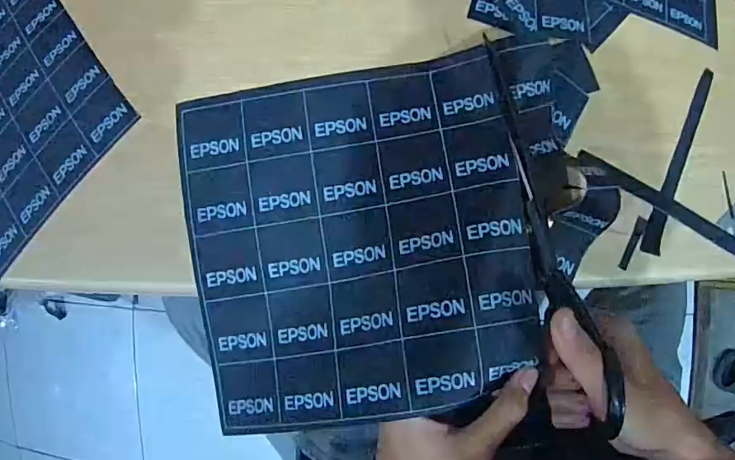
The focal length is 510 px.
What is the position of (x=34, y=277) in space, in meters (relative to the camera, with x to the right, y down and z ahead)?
(-0.780, 0.111, 0.993)

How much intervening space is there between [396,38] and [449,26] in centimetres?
3.7

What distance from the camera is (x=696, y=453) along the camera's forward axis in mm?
228

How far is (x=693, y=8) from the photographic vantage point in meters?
0.32

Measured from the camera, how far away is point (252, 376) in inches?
11.70

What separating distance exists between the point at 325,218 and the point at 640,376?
20.4 cm

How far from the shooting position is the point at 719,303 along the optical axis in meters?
1.09

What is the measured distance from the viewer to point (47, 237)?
3.234 feet

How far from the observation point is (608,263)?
12.11 inches

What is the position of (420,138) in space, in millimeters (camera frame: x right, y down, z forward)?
(32, -55, 305)

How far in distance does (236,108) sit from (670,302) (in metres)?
0.63

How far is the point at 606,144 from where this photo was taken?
311mm

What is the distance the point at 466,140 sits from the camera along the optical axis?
0.973 feet

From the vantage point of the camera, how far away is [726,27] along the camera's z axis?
0.32 metres

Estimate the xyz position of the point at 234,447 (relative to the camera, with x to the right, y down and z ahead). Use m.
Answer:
(-0.300, 0.473, 1.016)
